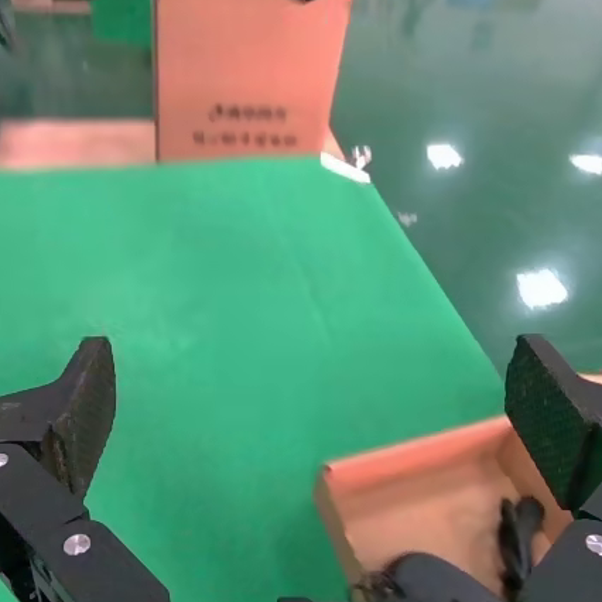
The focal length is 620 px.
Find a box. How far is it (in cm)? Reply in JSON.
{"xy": [215, 120], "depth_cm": 141.7}
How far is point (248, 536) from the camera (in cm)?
45.3
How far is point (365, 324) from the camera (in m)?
0.63
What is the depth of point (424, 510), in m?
0.48
